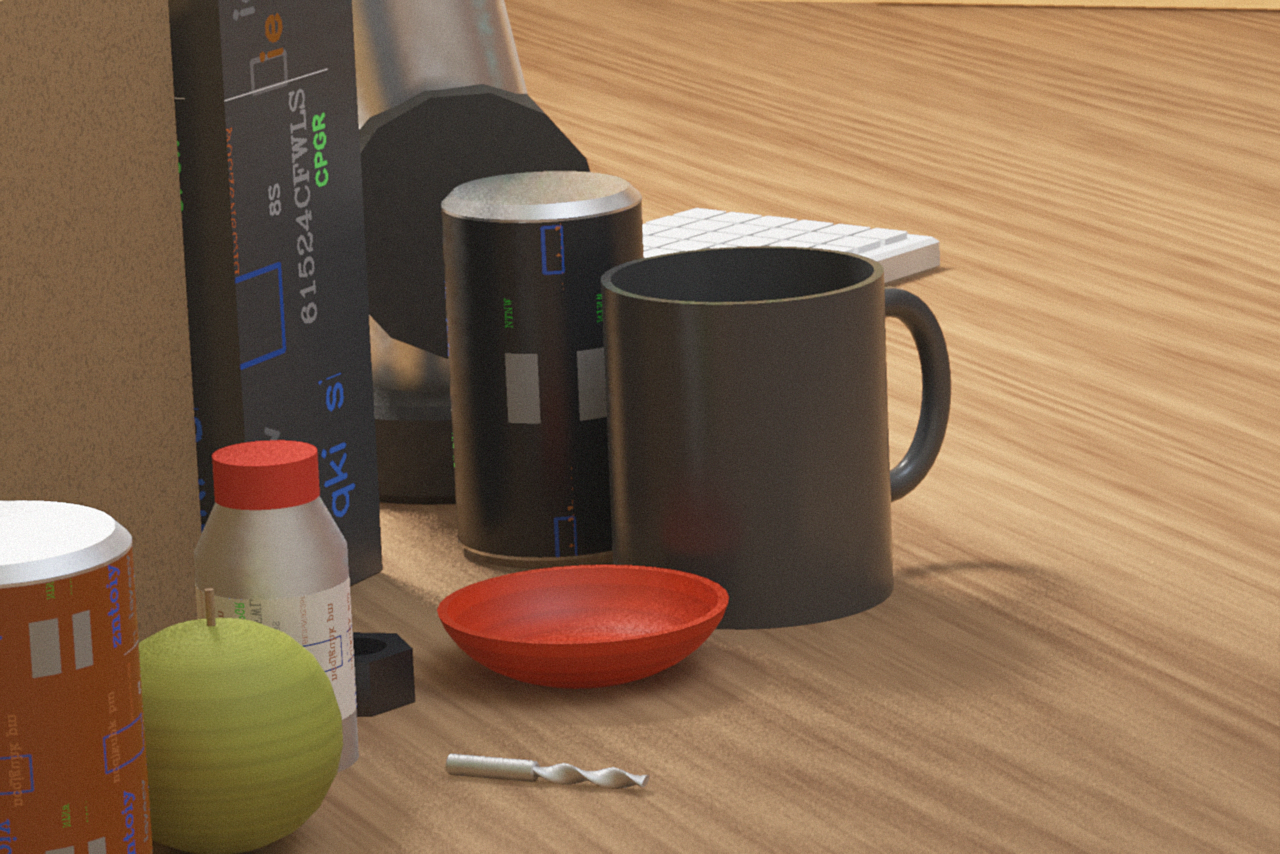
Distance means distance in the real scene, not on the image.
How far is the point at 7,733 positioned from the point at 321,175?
38.3cm

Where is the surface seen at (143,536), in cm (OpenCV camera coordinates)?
(-15.3, 3.4, 154.8)

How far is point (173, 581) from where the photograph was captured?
5.151 ft

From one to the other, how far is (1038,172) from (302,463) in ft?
3.018

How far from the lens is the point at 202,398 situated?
158.4cm

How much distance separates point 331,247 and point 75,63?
0.152 meters

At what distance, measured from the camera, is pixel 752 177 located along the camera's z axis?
2314 mm

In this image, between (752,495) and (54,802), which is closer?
(54,802)

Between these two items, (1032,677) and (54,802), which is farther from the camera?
(1032,677)

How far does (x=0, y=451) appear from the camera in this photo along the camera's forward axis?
57.24 inches

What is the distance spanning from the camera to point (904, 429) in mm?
1824

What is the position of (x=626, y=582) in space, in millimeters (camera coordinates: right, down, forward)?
(-4, 49, 1570)

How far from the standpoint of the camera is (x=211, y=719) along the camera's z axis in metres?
1.345

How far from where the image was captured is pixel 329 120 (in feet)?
5.279

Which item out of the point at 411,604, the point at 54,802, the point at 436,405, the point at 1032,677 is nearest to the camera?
the point at 54,802

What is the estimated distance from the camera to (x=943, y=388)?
5.390 feet

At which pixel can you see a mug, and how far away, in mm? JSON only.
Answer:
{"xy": [763, 424], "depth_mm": 1559}

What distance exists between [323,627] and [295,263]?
0.197 m
